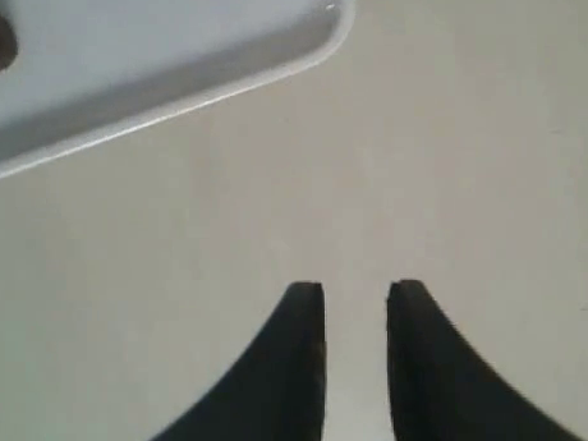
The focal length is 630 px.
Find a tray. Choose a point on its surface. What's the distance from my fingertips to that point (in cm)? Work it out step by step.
Where the fingertips would meet: pixel (358, 329), depth ≈ 12.0 cm
Tray: pixel (174, 13), depth ≈ 27.1 cm
Forward = object depth - fingertip depth = 27.1 - 12.0 = 15.1 cm
Right of the fingertips ≈ -7.7 cm
Down from the fingertips ≈ -9.3 cm
Total distance = √(forward² + right² + down²) = √(15.1² + (-7.7)² + (-9.3)²) = 19.3 cm
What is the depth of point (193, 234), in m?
0.29
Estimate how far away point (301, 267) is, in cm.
30.9
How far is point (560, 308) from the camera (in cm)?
35.7
